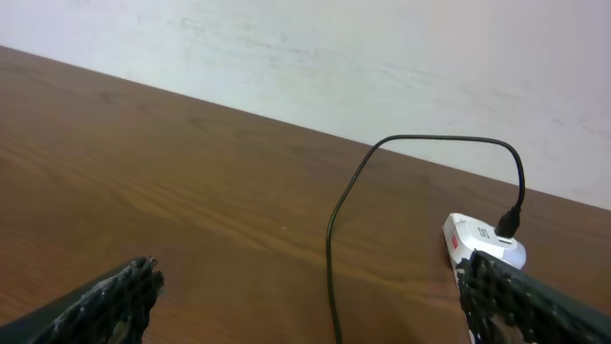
**Question:** Relative to my gripper, is the white adapter located at (470, 234) on the left or the right?
**Answer:** right

**Question:** How far does the hand have to reach forward to get level with the white adapter located at (470, 234)?
**Answer:** 0.194 m

